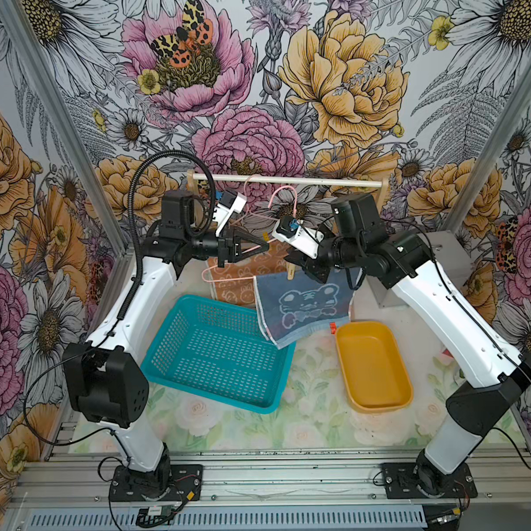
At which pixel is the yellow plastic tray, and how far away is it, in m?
(374, 368), 0.915 m
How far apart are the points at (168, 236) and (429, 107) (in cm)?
77.4
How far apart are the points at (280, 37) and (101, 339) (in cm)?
76.5
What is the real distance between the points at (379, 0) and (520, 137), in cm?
51.3
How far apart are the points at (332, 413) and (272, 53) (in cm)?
90.2
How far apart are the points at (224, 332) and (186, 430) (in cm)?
27.8
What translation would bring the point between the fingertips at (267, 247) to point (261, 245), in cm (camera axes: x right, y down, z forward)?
-1.3, -0.3, -0.7
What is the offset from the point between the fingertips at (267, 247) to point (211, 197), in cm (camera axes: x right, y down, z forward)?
-10.6, -8.9, -6.1
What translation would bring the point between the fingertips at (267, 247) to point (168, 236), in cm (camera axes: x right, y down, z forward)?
-18.8, -1.5, -5.8
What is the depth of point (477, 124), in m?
0.940
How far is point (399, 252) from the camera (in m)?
0.489
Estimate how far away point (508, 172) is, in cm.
93.8
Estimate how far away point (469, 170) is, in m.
1.047
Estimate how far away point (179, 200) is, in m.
0.614
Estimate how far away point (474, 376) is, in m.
0.459
